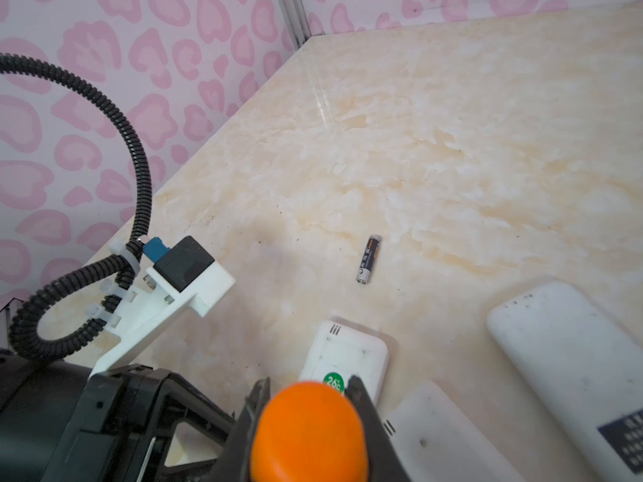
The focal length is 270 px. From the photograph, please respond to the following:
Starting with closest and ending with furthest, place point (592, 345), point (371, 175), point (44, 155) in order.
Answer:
1. point (592, 345)
2. point (371, 175)
3. point (44, 155)

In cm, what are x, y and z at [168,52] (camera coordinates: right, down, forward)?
(-27.0, -31.0, 45.8)

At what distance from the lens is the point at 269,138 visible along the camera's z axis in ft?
1.343

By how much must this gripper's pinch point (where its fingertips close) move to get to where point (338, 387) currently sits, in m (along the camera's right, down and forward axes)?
(0.018, 0.041, 0.087)

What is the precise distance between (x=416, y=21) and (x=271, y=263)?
18.69 inches

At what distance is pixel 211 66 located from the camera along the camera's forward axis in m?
0.517

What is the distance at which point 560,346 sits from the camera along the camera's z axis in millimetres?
157

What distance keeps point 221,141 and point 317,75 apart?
0.198 m

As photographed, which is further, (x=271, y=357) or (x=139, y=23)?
(x=139, y=23)

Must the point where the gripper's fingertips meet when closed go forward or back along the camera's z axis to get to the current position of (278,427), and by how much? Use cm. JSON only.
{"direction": "back", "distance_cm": 2.9}

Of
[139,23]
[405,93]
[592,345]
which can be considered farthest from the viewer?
[139,23]

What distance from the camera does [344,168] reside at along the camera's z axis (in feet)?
1.045

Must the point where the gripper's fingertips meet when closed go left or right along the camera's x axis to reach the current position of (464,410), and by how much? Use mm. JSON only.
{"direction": "right", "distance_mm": 92}

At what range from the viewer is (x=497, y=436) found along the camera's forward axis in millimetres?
157

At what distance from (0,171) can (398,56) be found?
1.960 ft

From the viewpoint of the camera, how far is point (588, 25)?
31.5 centimetres

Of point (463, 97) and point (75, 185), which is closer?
point (463, 97)

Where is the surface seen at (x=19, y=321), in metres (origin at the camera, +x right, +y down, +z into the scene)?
(-0.148, 0.037, 0.122)

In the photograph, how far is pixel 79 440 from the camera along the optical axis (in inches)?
4.15

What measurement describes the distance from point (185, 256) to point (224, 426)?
3.90 inches

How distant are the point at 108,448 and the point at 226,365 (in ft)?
0.407

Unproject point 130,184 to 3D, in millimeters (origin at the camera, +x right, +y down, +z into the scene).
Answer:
(-356, -99, 479)

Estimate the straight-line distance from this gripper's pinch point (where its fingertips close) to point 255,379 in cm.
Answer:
14.3

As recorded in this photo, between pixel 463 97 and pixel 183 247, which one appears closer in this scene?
pixel 183 247

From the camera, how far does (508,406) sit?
16.3 centimetres

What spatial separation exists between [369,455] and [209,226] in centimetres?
32.8

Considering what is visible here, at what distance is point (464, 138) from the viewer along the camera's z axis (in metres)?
0.283
